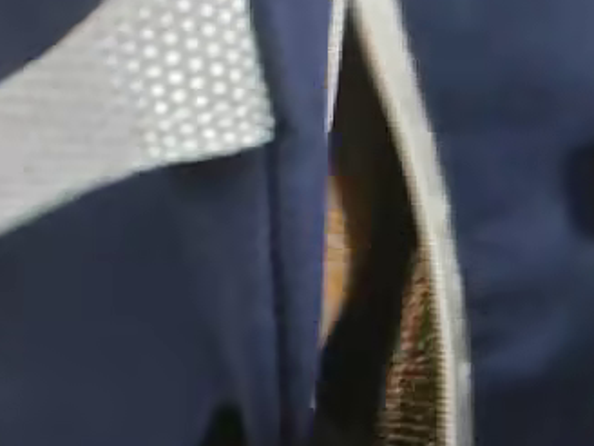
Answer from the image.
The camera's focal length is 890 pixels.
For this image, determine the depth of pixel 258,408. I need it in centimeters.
10.3 cm.

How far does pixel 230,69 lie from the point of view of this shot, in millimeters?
96 mm.

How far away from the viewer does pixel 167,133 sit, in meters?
0.098 m.

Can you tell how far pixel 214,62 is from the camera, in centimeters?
9.6 cm.

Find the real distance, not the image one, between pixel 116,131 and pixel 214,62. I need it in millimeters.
13 mm.

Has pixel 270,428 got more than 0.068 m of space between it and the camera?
Yes.

